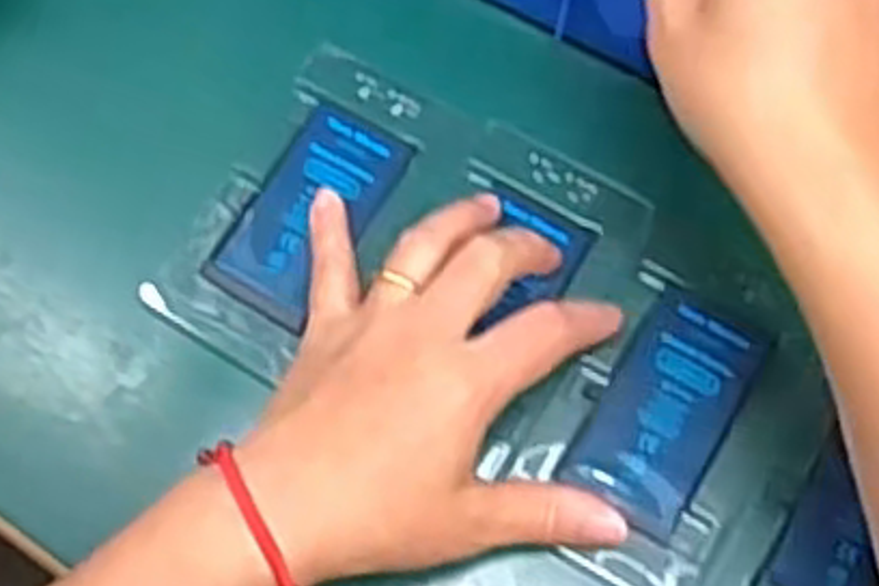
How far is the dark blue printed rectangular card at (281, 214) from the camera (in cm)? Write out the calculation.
Edge pixels: (370, 122), (246, 306)
Real size ≈ 8.5 cm
Size in pixels = √((370 - 246)² + (306 - 122)²) = 222 px
Focal length ≈ 1370 px
Depth = focal length · real size / size in pixels = 1370 · 8.5 / 222 = 52.5 cm
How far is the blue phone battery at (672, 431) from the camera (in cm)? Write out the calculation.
Edge pixels: (742, 327), (630, 527)
Real size ≈ 8.2 cm
Size in pixels = √((742 - 630)² + (527 - 327)²) = 229 px
Depth = focal length · real size / size in pixels = 1370 · 8.2 / 229 = 49.1 cm
